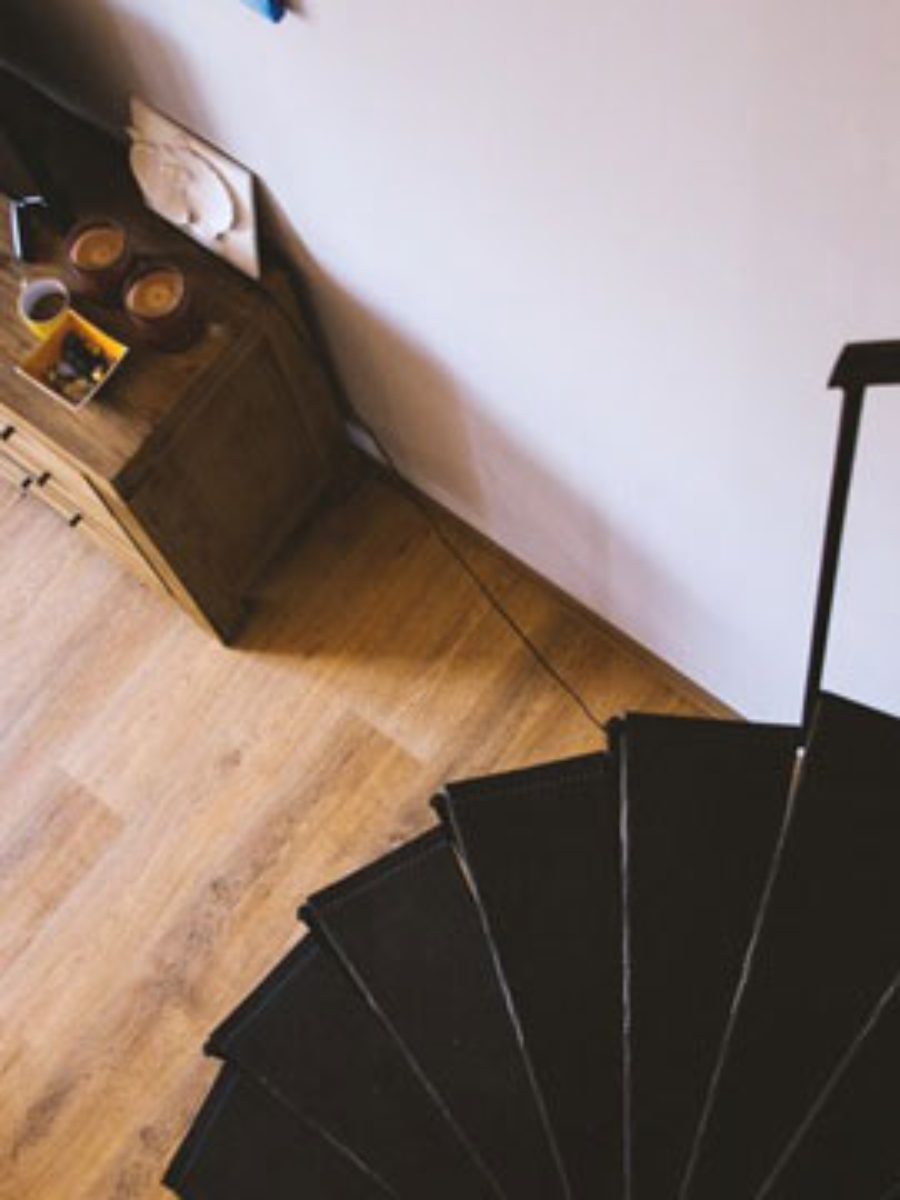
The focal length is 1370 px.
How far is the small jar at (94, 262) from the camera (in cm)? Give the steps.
Edges: (98, 220), (98, 295)
Physical size ≈ 12.5 cm
Size in the image = 295 - 220 = 75 px
Depth = focal length × physical size / size in the image = 1370 × 12.5 / 75 = 228.3 cm
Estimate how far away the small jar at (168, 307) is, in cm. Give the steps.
Edges: (164, 264), (164, 350)
Physical size ≈ 14.3 cm
Size in the image = 350 - 264 = 86 px
Depth = focal length × physical size / size in the image = 1370 × 14.3 / 86 = 227.8 cm
